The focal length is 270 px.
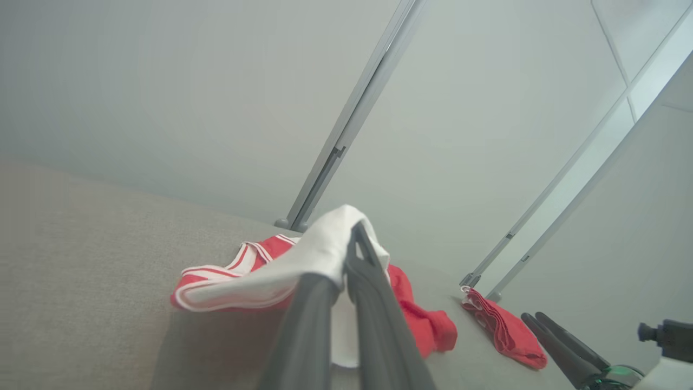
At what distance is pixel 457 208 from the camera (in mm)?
1019

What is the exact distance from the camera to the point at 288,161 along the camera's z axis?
2.226 feet

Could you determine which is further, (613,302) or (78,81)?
(613,302)

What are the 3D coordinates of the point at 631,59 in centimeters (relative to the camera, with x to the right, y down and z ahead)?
(108.4, -56.9, 94.4)

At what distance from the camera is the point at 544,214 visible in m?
1.20

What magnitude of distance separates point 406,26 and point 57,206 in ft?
2.36

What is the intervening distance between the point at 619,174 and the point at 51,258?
64.73 inches

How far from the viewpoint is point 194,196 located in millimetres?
628

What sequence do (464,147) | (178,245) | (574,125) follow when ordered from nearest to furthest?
(178,245), (464,147), (574,125)

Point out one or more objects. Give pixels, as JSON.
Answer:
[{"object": "white sleeve", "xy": [319, 254]}]

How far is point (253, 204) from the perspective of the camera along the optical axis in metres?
0.70

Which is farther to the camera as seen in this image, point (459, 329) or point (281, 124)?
point (281, 124)

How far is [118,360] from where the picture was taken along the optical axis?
0.17m

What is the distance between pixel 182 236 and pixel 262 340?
0.535 feet

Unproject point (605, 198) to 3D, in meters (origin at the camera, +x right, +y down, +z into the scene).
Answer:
(1.095, -0.043, 1.088)

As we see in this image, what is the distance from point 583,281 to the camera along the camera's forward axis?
1.09m

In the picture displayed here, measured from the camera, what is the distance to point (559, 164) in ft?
3.62

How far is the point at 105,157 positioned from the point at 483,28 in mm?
947
